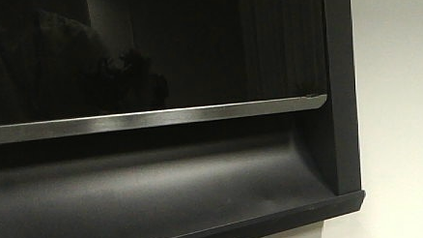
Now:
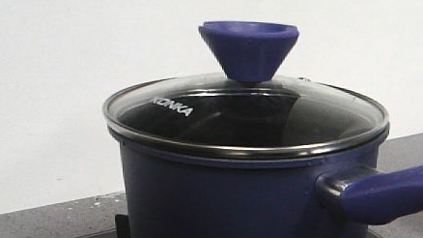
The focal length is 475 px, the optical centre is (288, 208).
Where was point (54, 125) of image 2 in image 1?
out of view
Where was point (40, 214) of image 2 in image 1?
out of view
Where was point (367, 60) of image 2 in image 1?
out of view
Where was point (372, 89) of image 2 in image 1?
out of view
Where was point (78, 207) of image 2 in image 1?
out of view
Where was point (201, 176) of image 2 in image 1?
out of view
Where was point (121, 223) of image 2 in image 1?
out of view
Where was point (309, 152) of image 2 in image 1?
out of view
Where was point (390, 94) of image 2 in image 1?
out of view
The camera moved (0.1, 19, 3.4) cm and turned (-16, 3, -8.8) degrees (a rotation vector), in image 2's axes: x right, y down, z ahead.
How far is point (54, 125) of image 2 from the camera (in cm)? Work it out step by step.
In image 1: out of view, so can't triangulate
Estimated depth ≈ 46.1 cm
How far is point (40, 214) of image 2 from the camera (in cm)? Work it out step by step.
In image 1: out of view, so can't triangulate
Estimated depth ≈ 47.4 cm
